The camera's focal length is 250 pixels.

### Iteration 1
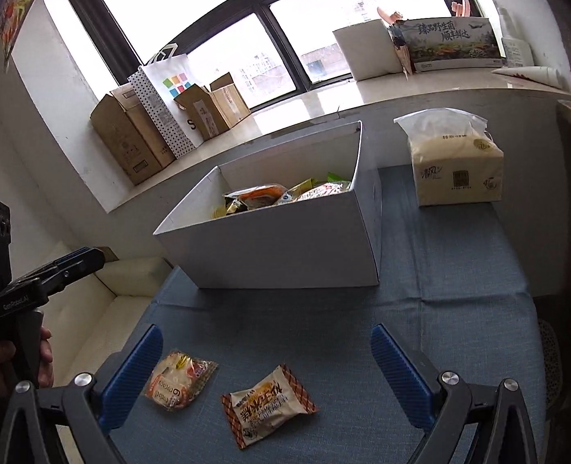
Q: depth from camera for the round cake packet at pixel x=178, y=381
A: 228 millimetres
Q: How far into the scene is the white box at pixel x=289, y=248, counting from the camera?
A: 260 millimetres
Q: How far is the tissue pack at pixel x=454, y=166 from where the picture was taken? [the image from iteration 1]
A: 260 millimetres

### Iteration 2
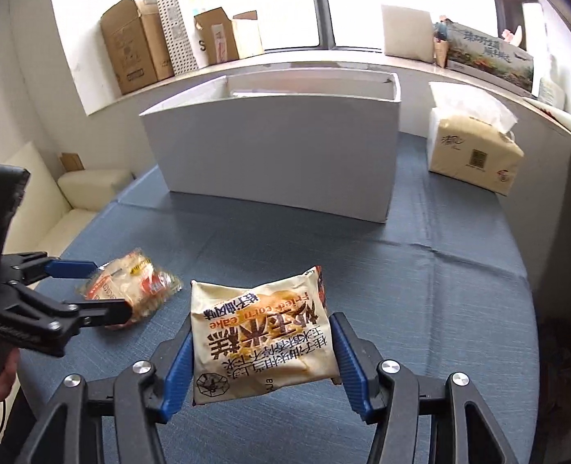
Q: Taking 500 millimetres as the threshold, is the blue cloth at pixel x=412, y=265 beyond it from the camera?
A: no
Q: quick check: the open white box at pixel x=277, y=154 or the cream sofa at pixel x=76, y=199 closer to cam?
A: the open white box
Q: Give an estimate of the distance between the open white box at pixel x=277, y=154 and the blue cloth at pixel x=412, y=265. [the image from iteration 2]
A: 156 millimetres
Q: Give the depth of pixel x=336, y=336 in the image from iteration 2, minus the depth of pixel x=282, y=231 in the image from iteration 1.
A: -152 millimetres

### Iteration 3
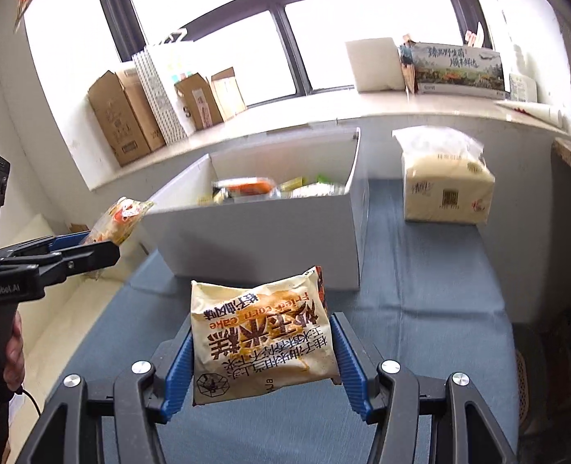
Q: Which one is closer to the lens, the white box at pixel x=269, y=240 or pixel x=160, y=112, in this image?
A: the white box at pixel x=269, y=240
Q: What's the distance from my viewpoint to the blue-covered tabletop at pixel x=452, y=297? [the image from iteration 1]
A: 203 millimetres
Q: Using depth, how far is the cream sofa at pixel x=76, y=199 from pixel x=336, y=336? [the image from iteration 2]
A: 1299 millimetres
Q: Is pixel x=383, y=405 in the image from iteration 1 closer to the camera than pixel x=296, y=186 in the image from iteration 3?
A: yes
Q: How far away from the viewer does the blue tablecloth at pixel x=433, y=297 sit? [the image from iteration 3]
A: 225 millimetres
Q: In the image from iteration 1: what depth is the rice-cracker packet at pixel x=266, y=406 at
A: 180 millimetres
